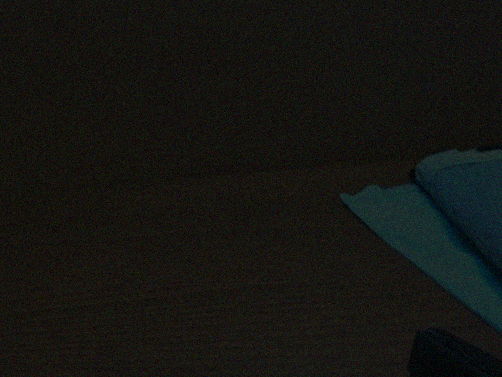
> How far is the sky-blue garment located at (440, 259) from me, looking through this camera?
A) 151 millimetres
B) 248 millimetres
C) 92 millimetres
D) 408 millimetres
D
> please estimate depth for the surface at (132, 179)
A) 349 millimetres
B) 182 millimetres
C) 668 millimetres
C
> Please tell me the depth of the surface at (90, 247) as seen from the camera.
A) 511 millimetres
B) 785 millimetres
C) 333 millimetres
A
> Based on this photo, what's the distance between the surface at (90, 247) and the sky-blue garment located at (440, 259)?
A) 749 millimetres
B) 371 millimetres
B
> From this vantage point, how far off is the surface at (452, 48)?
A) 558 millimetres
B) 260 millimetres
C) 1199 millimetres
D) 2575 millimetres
A
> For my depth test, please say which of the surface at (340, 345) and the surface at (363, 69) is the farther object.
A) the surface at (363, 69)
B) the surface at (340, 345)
A
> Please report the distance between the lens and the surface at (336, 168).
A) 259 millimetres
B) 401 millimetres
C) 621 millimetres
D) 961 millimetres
C
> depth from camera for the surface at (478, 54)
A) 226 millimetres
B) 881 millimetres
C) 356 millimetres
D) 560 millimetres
D
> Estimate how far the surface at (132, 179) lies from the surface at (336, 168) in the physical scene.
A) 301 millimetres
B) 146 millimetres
A
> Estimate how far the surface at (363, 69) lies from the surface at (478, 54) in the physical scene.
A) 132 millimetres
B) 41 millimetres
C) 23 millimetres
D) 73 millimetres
A
